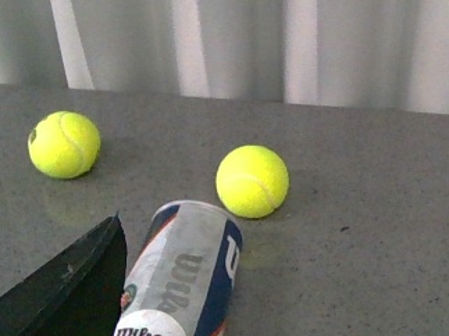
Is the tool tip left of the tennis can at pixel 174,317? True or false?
False

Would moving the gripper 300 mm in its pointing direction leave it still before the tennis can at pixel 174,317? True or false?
False

